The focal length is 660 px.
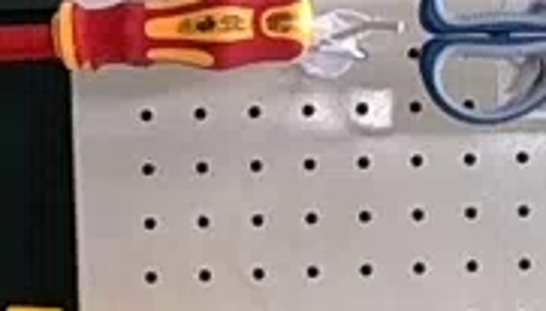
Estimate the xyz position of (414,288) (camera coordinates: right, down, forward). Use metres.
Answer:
(0.077, 0.074, 0.374)

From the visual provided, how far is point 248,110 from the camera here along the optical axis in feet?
1.20

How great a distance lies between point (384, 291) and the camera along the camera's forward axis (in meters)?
0.37

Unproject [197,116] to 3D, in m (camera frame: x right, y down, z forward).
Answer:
(-0.043, -0.022, 0.361)

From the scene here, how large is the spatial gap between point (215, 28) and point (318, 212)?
14.8cm

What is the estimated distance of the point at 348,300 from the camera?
369mm

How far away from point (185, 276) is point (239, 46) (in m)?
0.15

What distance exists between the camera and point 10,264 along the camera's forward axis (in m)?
0.38

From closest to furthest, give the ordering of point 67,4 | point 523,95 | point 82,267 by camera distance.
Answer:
point 67,4, point 523,95, point 82,267

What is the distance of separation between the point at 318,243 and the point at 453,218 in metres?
0.08

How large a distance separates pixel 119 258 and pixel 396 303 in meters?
0.16

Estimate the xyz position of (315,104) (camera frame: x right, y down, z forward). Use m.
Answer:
(0.022, -0.028, 0.366)

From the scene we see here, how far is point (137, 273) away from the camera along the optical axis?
35.1cm

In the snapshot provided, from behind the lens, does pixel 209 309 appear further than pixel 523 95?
Yes

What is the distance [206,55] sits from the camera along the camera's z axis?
25.7 cm

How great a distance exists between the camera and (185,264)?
1.165ft

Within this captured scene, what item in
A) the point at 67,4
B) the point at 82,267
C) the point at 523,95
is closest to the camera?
the point at 67,4

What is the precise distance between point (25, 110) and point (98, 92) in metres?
0.07

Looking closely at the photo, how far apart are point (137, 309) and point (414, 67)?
0.665ft

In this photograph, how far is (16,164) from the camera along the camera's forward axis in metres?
0.38

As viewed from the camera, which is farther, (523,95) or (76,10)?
(523,95)

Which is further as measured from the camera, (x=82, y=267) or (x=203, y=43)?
(x=82, y=267)

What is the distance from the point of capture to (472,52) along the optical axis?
0.28 m
